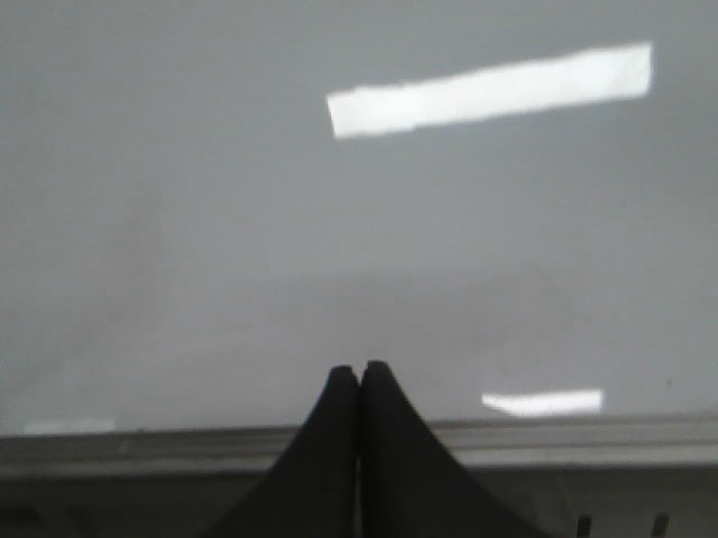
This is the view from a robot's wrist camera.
Could you work out the distance between the board near (337, 247) and the spot at pixel (364, 389)? Give it in centimeters. Roughly is fine. Roughly 14 centimeters in a straight line.
the depth at the spot at pixel (393, 248)? Give it in centimeters. Roughly is fine. The camera is 23 centimeters from the spot at pixel (393, 248).
How far away from the viewer does the board near (337, 247) sit? Give it in centimeters. Roughly is fine. 24 centimeters or so.
Estimate the real-world distance between the spot at pixel (371, 500) and the spot at pixel (396, 254). Give it in centimeters. Roughly is fine. roughly 15 centimeters
Given the spot at pixel (396, 254) and the spot at pixel (371, 500), return the one farther from the camera. The spot at pixel (396, 254), by depth.
Which is more close to camera, the spot at pixel (224, 218) or the spot at pixel (364, 389)? Closer: the spot at pixel (364, 389)
